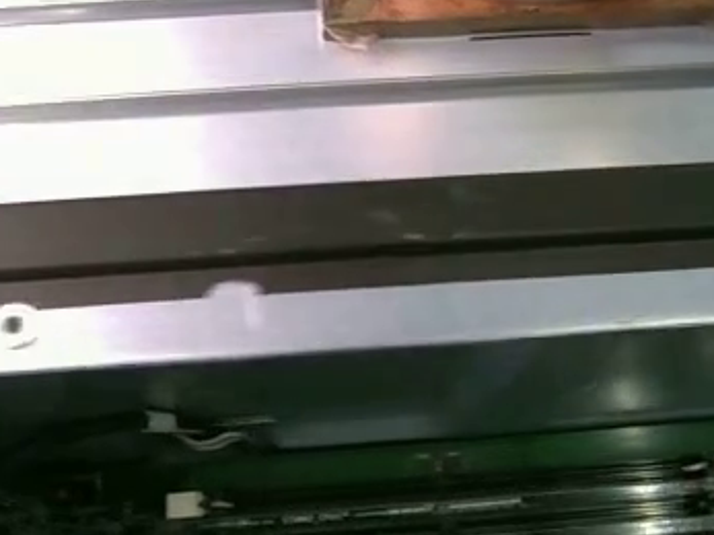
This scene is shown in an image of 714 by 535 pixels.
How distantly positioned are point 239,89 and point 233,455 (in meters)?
0.13

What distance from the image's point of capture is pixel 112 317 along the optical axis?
85 mm

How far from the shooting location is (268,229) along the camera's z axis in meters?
0.09

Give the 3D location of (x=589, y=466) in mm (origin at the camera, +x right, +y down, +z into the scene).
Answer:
(65, 56, 225)

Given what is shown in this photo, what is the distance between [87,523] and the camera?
219 mm

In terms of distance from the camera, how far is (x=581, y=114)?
0.29m

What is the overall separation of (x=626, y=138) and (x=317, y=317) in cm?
22.6

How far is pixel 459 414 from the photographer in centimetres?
20.2

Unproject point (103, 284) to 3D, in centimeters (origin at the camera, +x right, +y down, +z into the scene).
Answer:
(-2.7, 0.2, 8.6)

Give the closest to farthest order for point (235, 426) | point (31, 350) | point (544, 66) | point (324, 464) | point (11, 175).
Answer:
1. point (31, 350)
2. point (235, 426)
3. point (324, 464)
4. point (11, 175)
5. point (544, 66)

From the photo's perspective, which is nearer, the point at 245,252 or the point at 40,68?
the point at 245,252

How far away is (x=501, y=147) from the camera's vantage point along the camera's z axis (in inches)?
11.15

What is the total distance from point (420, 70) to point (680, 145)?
0.304ft

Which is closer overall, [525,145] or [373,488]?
[373,488]

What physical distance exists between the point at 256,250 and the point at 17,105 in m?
0.23

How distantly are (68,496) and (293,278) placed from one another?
0.17 metres

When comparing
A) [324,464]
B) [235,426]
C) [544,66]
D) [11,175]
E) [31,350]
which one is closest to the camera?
[31,350]

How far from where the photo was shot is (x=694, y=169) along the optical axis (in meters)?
0.09

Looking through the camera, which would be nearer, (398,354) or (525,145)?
(398,354)

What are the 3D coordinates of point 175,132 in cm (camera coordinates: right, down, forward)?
(-6.1, -4.5, 28.3)

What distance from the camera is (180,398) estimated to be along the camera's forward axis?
171 millimetres

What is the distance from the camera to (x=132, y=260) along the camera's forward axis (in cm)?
8.7

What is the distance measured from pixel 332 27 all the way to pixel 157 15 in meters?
0.06
